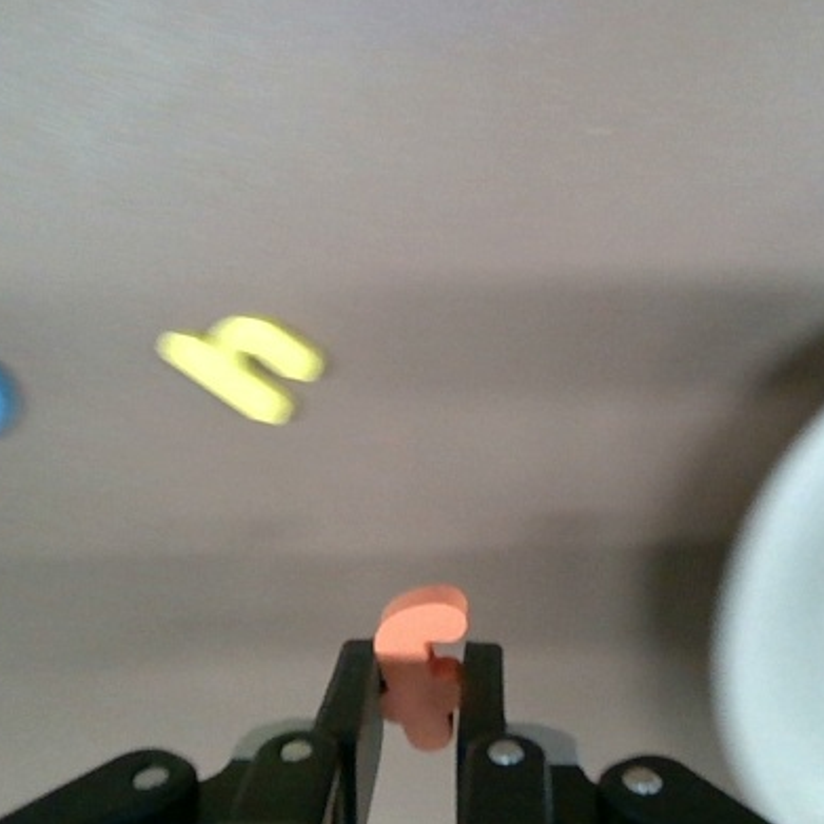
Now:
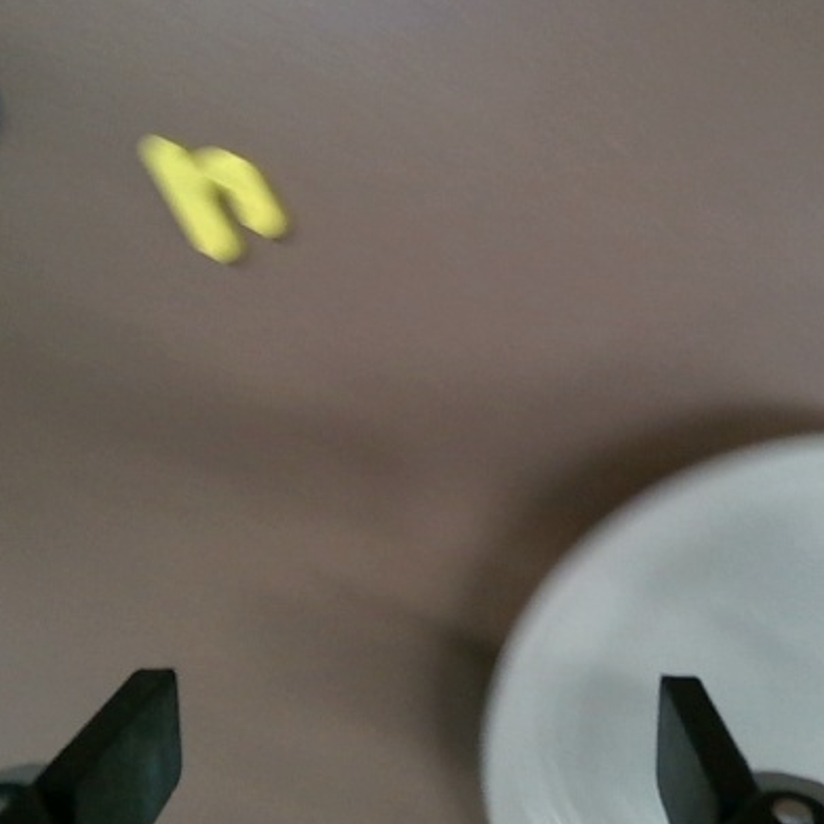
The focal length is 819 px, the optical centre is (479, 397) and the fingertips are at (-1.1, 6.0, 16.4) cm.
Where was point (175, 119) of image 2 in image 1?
[179, 310]
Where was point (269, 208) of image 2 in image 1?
[300, 351]
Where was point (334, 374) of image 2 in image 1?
[431, 474]
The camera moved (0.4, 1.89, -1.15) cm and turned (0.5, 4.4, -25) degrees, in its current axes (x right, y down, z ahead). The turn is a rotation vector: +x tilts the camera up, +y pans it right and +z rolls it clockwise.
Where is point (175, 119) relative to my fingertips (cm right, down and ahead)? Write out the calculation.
Match in image 1: (179, 310)
Lens distortion: small
Without the rotation = (179, 310) rotated by (-0.5, -4.4, 25) degrees = (174, 179)
Parallax in y = 179 − 119 = 60 px
Pixels from centre = 179 − 397 = -218 px
Depth = (focal length × move down − pixels from centre × move ahead) / parallax = (819 × 1.89 − (-218) × (-1.15)) / 60 = (1547.91 − 250.7) / 60 = 1297.21 / 60 = 21.6 cm
Right of the camera = (x − centre x) × depth / focal length = (175 − 479) × 21.6 / 819 = -8.0 cm
Down from the camera = (y − centre y) × depth / focal length = (119 − 397) × 21.6 / 819 = -7.3 cm
From the fingertips = (right, down, depth) − fingertips = (-8.0, -7.3, 21.6) − (-1.1, 6.0, 16.4) = (-6.9, -13.3, 5.2) cm
If I closed now, would that point be between the fingertips? no
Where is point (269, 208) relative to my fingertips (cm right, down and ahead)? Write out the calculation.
Match in image 1: (300, 351)
Lens distortion: small
Without the rotation = (300, 351) rotated by (-0.5, -4.4, 25) degrees = (271, 271)
Parallax in y = 271 − 208 = 63 px
Pixels from centre = 271 − 397 = -126 px
Depth = (focal length × move down − pixels from centre × move ahead) / parallax = (819 × 1.89 − (-126) × (-1.15)) / 63 = (1547.91 − 144.9) / 63 = 1403.01 / 63 = 22.3 cm
Right of the camera = (x − centre x) × depth / focal length = (269 − 479) × 22.3 / 819 = -5.7 cm
Down from the camera = (y − centre y) × depth / focal length = (208 − 397) × 22.3 / 819 = -5.1 cm
From the fingertips = (right, down, depth) − fingertips = (-5.7, -5.1, 22.3) − (-1.1, 6.0, 16.4) = (-4.6, -11.1, 5.9) cm
If I closed now, would that point be between the fingertips? no
